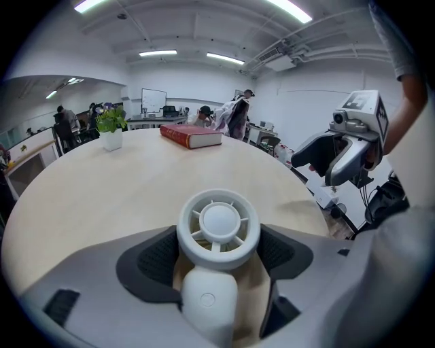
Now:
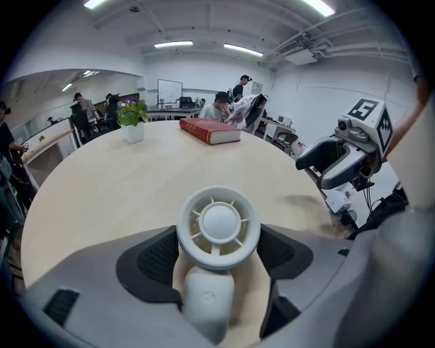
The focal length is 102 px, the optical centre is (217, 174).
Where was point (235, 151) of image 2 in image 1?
[216, 155]
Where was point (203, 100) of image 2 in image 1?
[187, 109]
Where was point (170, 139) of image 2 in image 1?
[149, 145]
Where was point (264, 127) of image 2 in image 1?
[248, 133]
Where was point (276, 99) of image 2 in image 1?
[257, 105]
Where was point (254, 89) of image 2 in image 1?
[236, 96]
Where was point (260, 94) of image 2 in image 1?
[241, 100]
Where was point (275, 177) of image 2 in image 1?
[258, 176]
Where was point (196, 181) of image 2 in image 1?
[172, 184]
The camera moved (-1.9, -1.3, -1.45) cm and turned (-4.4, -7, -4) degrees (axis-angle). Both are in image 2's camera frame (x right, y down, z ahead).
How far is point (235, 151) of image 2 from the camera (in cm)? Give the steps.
Same point in image 1: (216, 155)
Lens distortion: small
With the camera's turn undone = (216, 155) rotated by (4.4, 7, 4) degrees = (230, 147)
Disparity in x = 230 - 235 = -5 px, too small to triangulate
Depth ~ 33.9 cm
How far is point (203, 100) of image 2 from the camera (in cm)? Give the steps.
Same point in image 1: (187, 109)
Lens distortion: too large to triangulate
Depth ~ 382.4 cm
